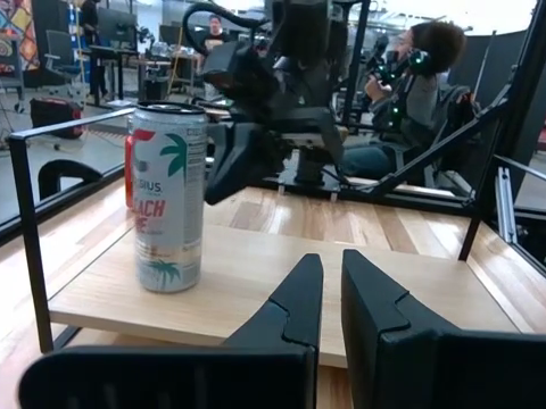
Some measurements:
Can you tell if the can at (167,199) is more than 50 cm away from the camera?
no
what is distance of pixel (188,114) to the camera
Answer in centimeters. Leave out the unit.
28.4
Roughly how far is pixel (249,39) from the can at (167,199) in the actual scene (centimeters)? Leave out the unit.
16.5
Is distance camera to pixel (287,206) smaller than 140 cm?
yes
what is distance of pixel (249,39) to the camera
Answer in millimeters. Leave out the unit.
337
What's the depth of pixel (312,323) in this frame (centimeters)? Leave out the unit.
6.4
